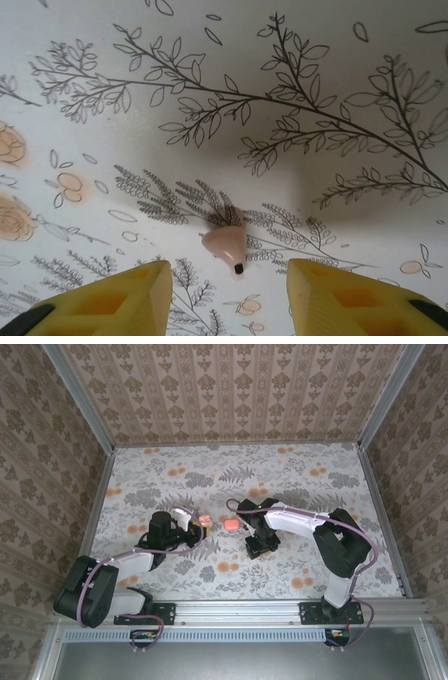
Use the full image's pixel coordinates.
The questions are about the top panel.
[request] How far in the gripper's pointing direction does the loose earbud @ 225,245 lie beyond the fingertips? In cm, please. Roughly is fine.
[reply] around 1 cm
